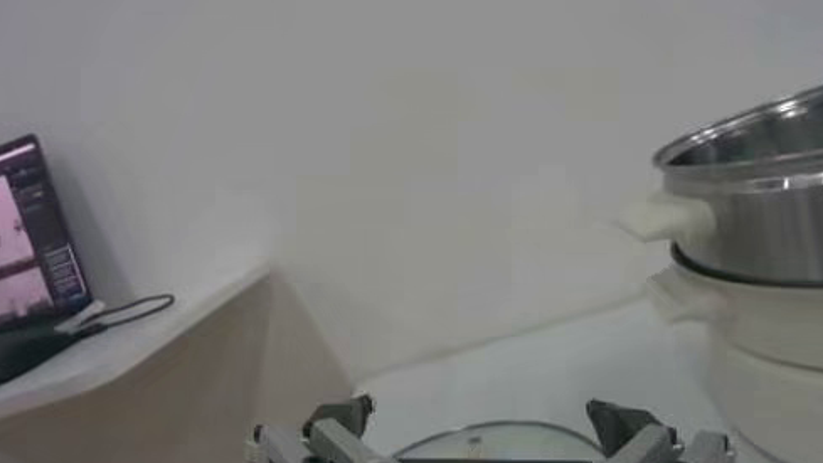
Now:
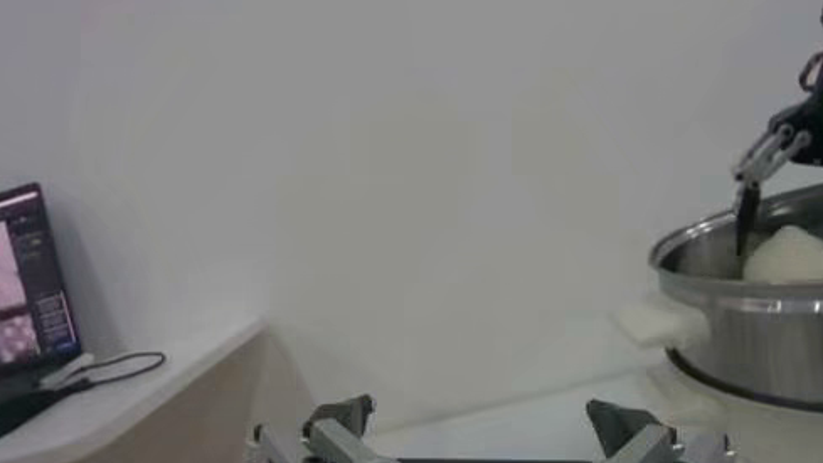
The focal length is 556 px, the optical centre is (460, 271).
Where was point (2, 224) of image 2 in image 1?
[2, 178]
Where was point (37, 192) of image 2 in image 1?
[35, 144]
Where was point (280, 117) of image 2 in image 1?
[272, 53]
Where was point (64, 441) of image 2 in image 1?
[80, 372]
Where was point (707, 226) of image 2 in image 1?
[713, 132]
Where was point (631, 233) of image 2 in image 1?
[635, 155]
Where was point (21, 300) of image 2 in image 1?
[28, 254]
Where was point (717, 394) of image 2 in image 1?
[723, 286]
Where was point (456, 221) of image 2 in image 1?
[457, 152]
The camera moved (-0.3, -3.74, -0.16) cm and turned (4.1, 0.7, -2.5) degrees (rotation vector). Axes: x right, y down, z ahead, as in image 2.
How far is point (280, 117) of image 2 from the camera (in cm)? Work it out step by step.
In image 1: (272, 53)
Lens distortion: small
Without the rotation = (272, 53) rotated by (-4.1, -0.7, 2.5) degrees = (278, 89)
Parallax in y = 89 - 117 = -28 px
Pixels from centre = 89 - 271 = -182 px
Depth = (focal length · move down - pixels from centre · move ahead) / parallax = (556 · (-3.74) - (-182) · (-0.16)) / (-28) = (-2079.44 - 29.12) / (-28) = -2108.56 / (-28) = 75.3 cm
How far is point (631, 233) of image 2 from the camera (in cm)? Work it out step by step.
In image 1: (635, 155)
Lens distortion: small
Without the rotation = (635, 155) rotated by (-4.1, -0.7, 2.5) degrees = (630, 204)
Parallax in y = 204 - 233 = -29 px
Pixels from centre = 204 - 271 = -67 px
Depth = (focal length · move down - pixels from centre · move ahead) / parallax = (556 · (-3.74) - (-67) · (-0.16)) / (-29) = (-2079.44 - 10.72) / (-29) = -2090.16 / (-29) = 72.1 cm
